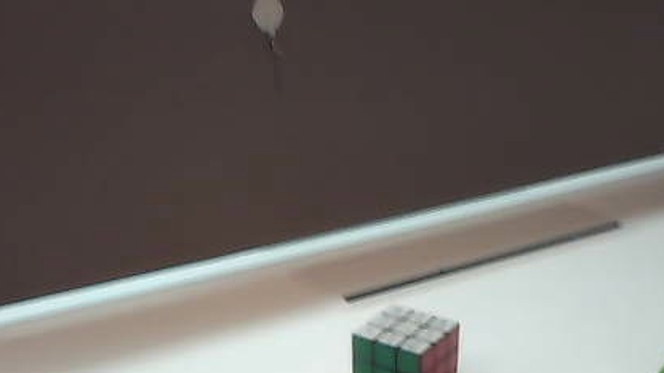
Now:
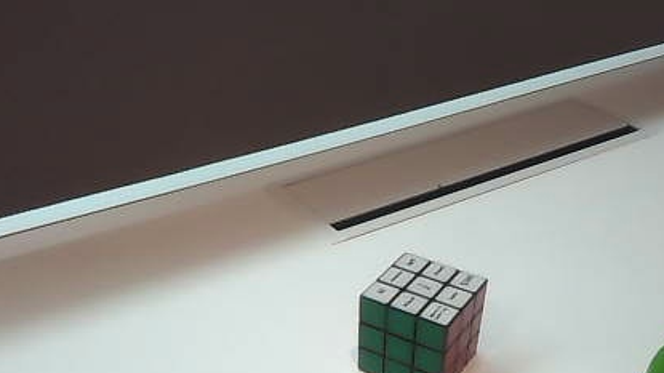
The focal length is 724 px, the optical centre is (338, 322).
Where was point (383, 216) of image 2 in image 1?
[388, 291]
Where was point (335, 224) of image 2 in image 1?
[346, 297]
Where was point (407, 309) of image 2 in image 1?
[389, 343]
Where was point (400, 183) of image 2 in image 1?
[406, 267]
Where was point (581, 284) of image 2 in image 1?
[555, 340]
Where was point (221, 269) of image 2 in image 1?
[247, 330]
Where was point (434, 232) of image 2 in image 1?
[430, 299]
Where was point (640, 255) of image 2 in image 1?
[611, 319]
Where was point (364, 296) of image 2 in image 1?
[354, 335]
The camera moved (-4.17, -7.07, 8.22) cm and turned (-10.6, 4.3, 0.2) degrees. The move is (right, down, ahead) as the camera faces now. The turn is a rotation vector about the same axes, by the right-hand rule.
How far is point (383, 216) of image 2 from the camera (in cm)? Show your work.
Match in image 1: (388, 291)
Lens distortion: small
Corrected for the turn = (388, 291) rotated by (10.6, -4.3, -0.2) degrees = (334, 154)
Shift in y = 154 - 216 = -62 px
Pixels from centre = 154 - 322 = -168 px
Depth = (focal length · move down - pixels from centre · move ahead) / shift = (724 · (-7.07) - (-168) · 8.22) / (-62) = (-5118.68 - (-1380.96)) / (-62) = -3737.72 / (-62) = 60.3 cm
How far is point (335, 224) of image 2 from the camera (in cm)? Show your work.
Match in image 1: (346, 297)
Lens distortion: small
Corrected for the turn = (346, 297) rotated by (10.6, -4.3, -0.2) degrees = (291, 160)
Shift in y = 160 - 224 = -64 px
Pixels from centre = 160 - 322 = -162 px
Depth = (focal length · move down - pixels from centre · move ahead) / shift = (724 · (-7.07) - (-162) · 8.22) / (-64) = (-5118.68 - (-1331.64)) / (-64) = -3787.04 / (-64) = 59.2 cm
